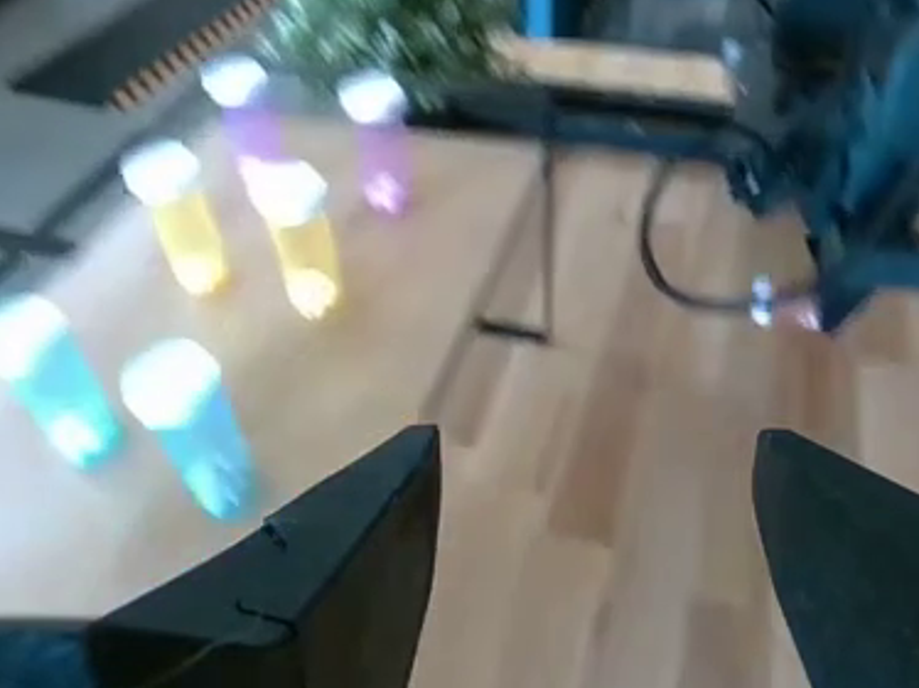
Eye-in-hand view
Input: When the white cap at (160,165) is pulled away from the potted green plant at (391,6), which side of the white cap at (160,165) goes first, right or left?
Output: Left
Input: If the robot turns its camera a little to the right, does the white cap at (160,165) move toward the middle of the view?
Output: No
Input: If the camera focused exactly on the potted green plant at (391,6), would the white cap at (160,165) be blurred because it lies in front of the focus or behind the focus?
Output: In front of the focus
